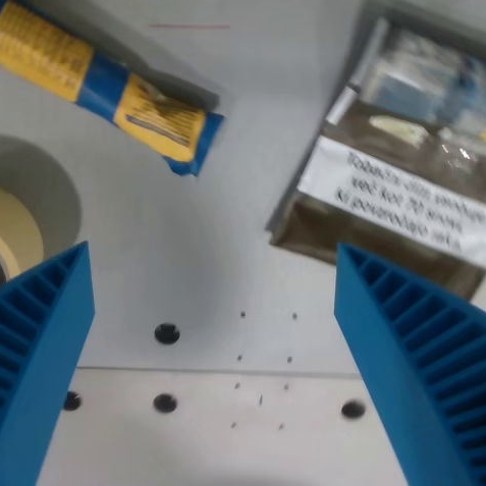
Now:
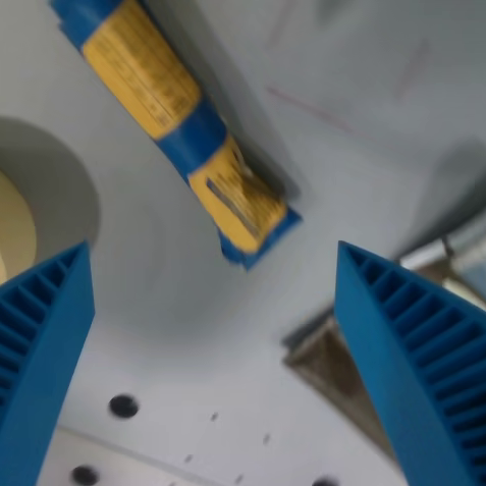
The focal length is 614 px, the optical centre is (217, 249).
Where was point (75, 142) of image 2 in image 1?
[29, 134]
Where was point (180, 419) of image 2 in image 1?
[216, 327]
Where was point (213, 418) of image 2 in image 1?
[242, 316]
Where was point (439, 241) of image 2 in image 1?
[347, 86]
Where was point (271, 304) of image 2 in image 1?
[241, 200]
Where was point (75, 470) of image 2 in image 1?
[155, 401]
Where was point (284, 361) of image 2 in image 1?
[271, 244]
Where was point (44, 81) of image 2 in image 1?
out of view
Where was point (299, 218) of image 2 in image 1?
[223, 118]
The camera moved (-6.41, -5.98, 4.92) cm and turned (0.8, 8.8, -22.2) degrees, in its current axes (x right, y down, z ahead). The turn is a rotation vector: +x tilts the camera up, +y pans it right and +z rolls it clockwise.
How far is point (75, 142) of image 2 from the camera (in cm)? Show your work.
Match in image 1: (29, 134)
Lens distortion: small
Corrected for the turn = (29, 134) rotated by (-0.8, -8.8, 22.2) degrees = (-16, 52)
Shift in x = -16 - 75 = -91 px
Pixels from centre = -16 - 217 = -233 px
Depth = (focal length * move right - pixels from centre * move ahead) / shift = (614 * (-6.41) - (-233) * 4.92) / (-91) = (-3935.74 - (-1146.36)) / (-91) = -2789.38 / (-91) = 30.7 cm
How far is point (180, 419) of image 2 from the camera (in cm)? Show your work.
Match in image 1: (216, 327)
Lens distortion: small
Corrected for the turn = (216, 327) rotated by (-0.8, -8.8, 22.2) degrees = (91, 312)
Shift in y = 312 - 419 = -107 px
Pixels from centre = 312 - 249 = 63 px
Depth = (focal length * move down - pixels from centre * move ahead) / shift = (614 * (-5.98) - 63 * 4.92) / (-107) = (-3671.72 - 309.96) / (-107) = -3981.68 / (-107) = 37.2 cm
